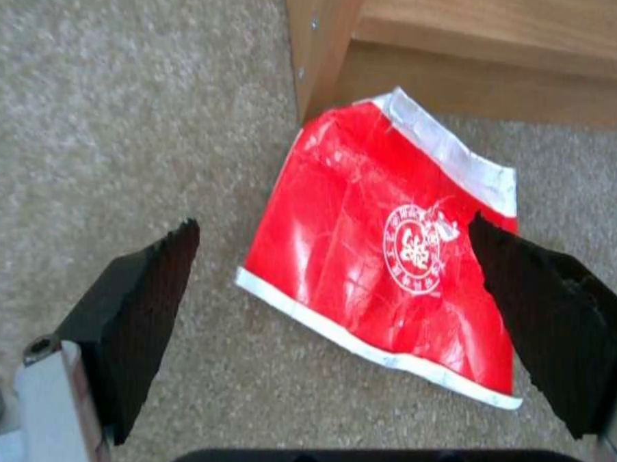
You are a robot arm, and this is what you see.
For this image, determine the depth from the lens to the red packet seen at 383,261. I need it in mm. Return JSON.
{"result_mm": 176}

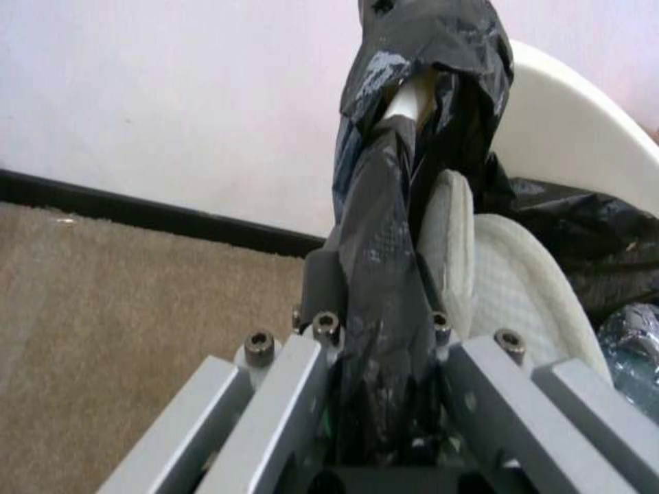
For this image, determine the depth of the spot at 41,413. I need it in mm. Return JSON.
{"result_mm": 442}

